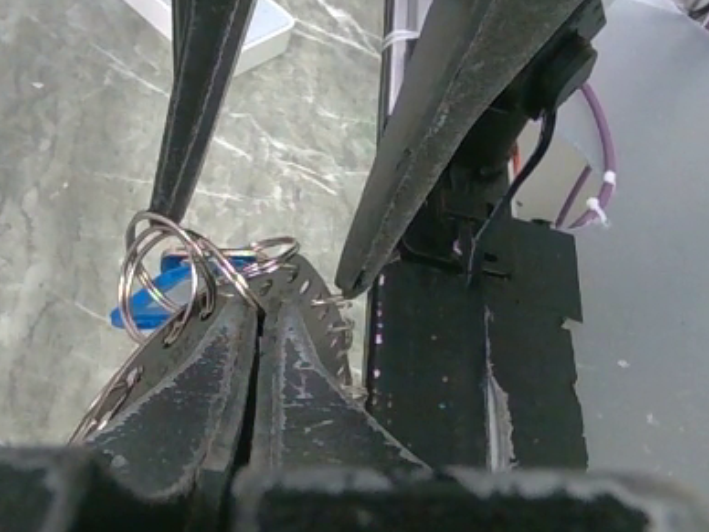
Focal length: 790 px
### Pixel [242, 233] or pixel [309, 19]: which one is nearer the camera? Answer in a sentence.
Out of pixel [242, 233] and pixel [309, 19], closest to the camera is pixel [242, 233].

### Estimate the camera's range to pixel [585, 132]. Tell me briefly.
Pixel [585, 132] appears at a camera distance of 0.576 m.

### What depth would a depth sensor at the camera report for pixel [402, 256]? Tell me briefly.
The range from the camera to pixel [402, 256] is 0.457 m.

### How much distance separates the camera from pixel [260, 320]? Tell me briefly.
Measured from the camera, pixel [260, 320] is 0.130 m away.

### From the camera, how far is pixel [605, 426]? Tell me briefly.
The scene depth at pixel [605, 426] is 0.431 m.

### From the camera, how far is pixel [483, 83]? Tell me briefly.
Pixel [483, 83] has a depth from the camera of 0.134 m.

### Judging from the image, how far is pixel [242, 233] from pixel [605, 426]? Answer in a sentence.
A string stretched from pixel [242, 233] to pixel [605, 426] would measure 0.221 m.

